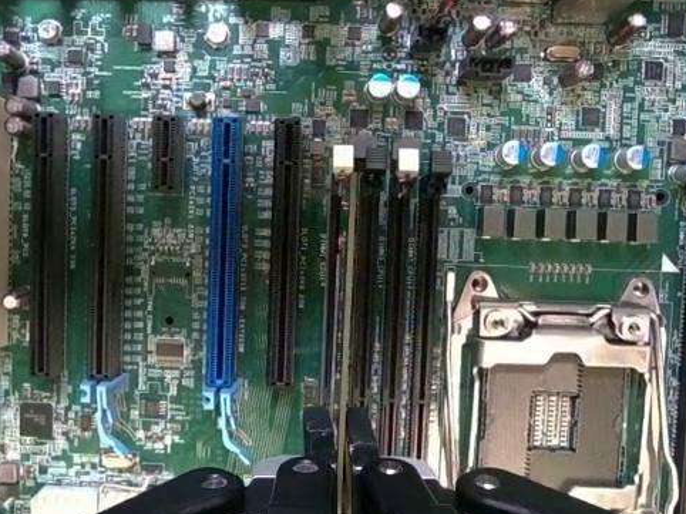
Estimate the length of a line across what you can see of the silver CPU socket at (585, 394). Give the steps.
Real span ≈ 7.7 cm
Endpoints: (443, 376), (666, 405)
Apparent span = √((666 − 443)² + (405 − 376)²) = 225 px
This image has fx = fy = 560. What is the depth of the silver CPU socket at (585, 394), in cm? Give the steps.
Depth = focal length × real span ÷ apparent span = 560 × 7.7 ÷ 225 = 19.2 cm
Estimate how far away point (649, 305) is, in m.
0.192
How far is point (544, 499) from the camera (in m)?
0.097
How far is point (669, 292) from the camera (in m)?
0.192
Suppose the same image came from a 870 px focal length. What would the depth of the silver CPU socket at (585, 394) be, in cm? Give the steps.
Depth = focal length × real span ÷ apparent span = 870 × 7.7 ÷ 225 = 29.8 cm
